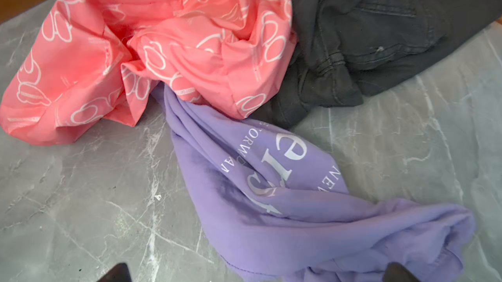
> Would nudging the camera rightward bring the black garment at (x=376, y=25) closer to the middle of the view? Format: JSON
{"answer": "yes"}
> If the camera had to face the black garment at (x=376, y=25) squarely, which way would it rotate, right or left? Format: JSON
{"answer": "right"}
